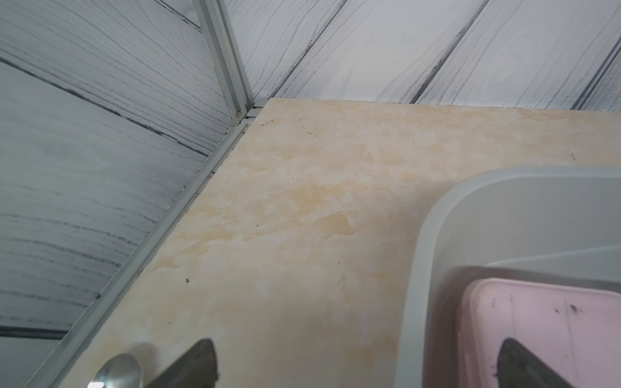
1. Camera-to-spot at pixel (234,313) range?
approx. 8.4 inches
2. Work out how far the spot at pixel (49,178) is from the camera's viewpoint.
approx. 10.5 inches
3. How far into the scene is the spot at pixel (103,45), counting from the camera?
approx. 11.7 inches
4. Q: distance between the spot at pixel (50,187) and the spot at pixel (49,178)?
approx. 0.3 inches
